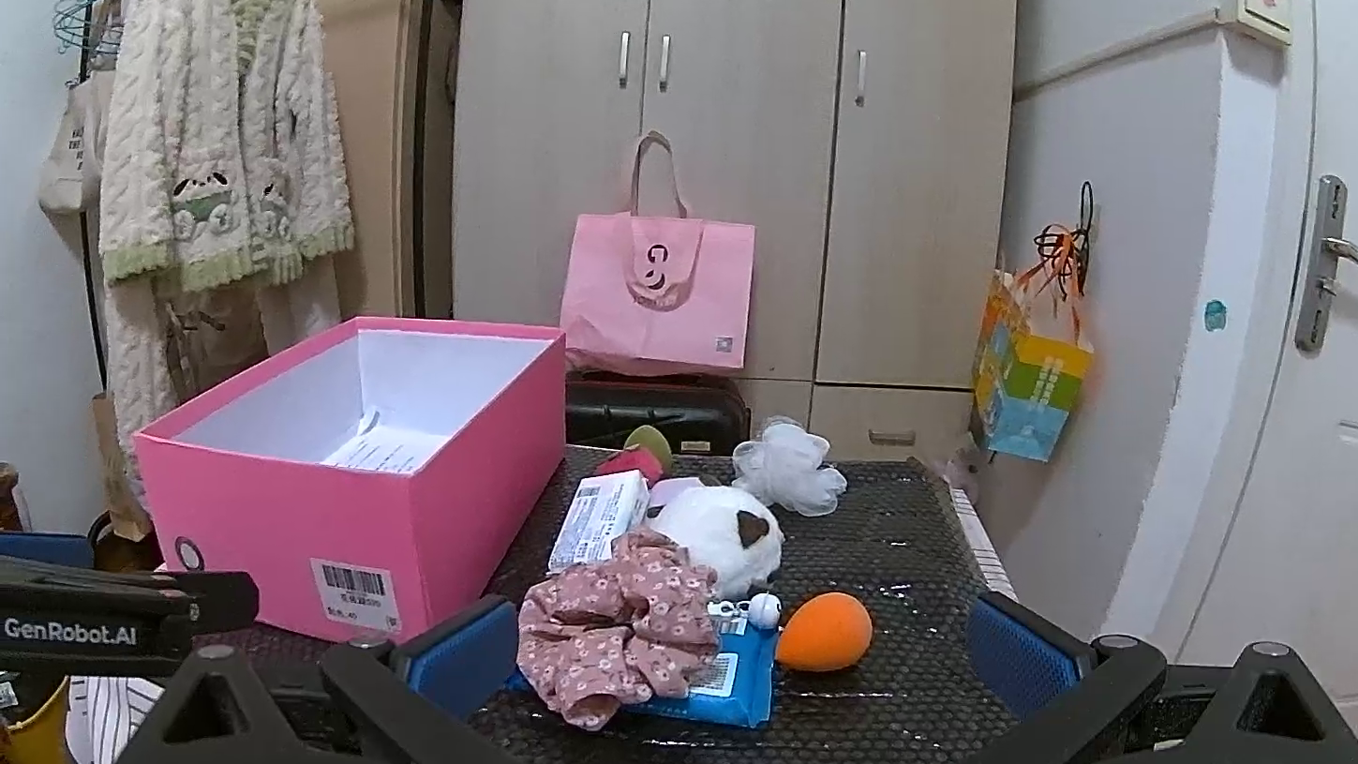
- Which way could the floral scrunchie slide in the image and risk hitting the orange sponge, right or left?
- Right.
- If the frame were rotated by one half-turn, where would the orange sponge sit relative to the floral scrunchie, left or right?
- Left.
